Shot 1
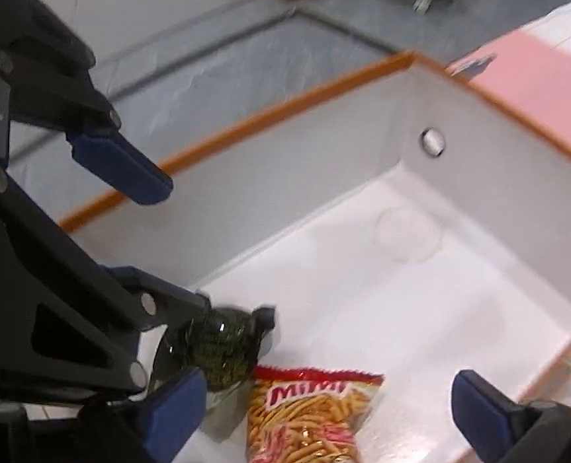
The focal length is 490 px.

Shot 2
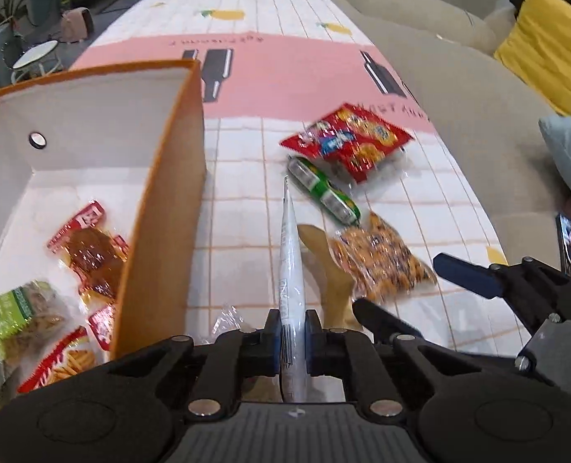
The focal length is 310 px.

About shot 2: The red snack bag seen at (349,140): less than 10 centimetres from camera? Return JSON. {"answer": false}
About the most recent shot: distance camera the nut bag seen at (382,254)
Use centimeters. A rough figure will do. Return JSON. {"answer_cm": 23}
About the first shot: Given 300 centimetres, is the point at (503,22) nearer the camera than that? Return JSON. {"answer": true}
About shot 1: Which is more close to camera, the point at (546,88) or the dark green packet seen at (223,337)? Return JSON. {"answer": "dark green packet seen at (223,337)"}
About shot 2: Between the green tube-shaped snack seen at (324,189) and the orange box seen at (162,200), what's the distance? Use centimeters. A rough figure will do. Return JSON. {"answer_cm": 15}
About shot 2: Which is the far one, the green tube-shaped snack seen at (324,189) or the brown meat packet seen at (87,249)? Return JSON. {"answer": "green tube-shaped snack"}
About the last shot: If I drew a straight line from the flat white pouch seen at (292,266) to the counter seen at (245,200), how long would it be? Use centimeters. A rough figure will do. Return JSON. {"answer_cm": 14}
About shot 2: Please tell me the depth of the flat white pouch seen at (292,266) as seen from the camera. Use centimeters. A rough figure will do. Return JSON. {"answer_cm": 15}
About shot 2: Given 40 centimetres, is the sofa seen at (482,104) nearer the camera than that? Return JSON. {"answer": false}
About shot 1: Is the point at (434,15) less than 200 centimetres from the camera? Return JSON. {"answer": true}
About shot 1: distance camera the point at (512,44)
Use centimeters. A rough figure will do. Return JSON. {"answer_cm": 57}
